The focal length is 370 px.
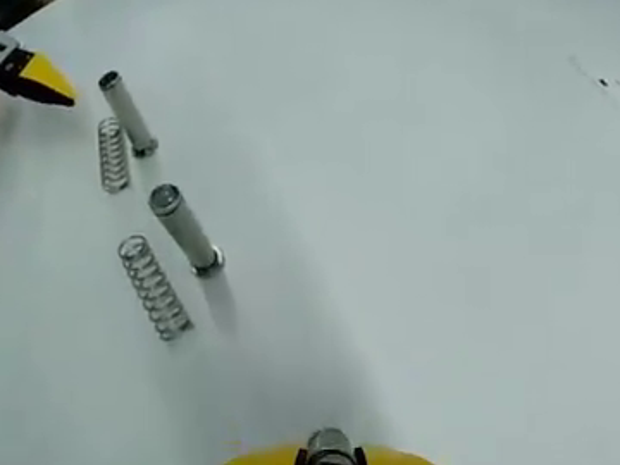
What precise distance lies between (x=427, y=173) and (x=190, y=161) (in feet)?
0.43

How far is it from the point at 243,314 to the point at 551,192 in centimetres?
19.2

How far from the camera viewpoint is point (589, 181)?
0.20m

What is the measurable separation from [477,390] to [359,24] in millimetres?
274

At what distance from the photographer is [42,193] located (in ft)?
0.63

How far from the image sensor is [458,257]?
16.8 cm

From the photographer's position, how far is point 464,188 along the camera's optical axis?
0.19 m

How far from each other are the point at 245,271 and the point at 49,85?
176mm

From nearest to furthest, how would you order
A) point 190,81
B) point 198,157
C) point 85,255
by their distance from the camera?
1. point 85,255
2. point 198,157
3. point 190,81

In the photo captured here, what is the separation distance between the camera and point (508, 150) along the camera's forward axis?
0.20 metres

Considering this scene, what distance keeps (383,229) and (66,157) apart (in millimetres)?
208

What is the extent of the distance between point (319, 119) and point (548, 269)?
0.15 meters

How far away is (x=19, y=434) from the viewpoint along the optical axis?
0.12 m

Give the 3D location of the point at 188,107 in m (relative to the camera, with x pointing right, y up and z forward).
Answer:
(-0.077, 0.082, 0.217)

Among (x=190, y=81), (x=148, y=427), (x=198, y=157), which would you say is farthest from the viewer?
(x=190, y=81)

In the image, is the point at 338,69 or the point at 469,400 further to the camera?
the point at 338,69

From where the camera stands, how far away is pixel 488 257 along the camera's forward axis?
0.551ft

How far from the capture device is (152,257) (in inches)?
6.57

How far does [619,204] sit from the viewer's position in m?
0.19

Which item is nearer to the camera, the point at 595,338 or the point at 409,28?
the point at 595,338

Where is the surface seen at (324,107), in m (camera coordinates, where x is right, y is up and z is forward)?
(0.009, 0.077, 0.214)

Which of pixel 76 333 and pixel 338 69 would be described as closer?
pixel 76 333

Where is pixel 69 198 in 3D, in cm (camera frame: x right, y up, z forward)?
(-14.5, 2.6, 18.8)
